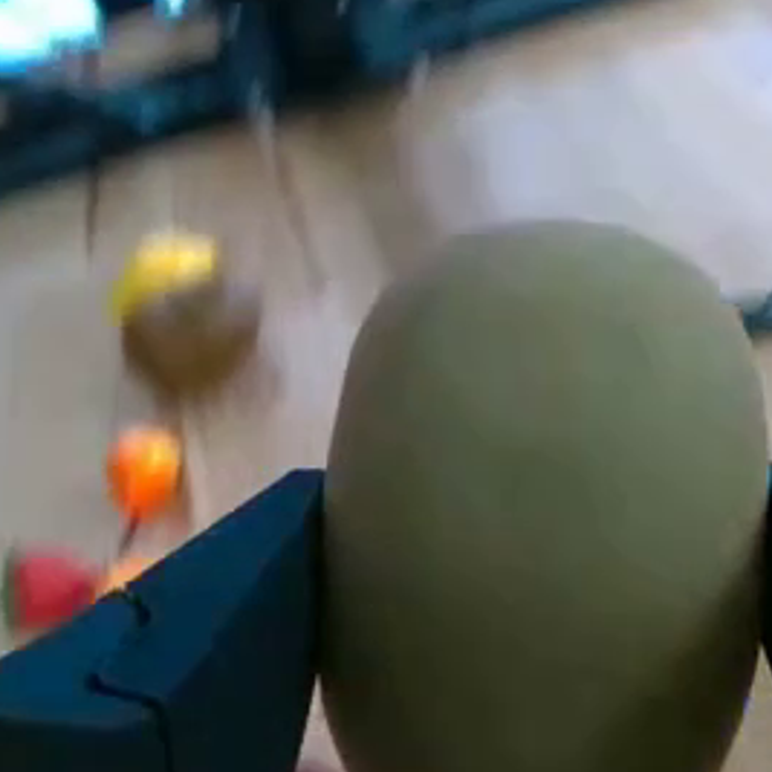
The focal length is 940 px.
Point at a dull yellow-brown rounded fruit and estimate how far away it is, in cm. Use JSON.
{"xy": [547, 466], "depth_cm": 8.6}
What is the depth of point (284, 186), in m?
0.572
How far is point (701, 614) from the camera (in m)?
0.088
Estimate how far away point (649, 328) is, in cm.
9.2
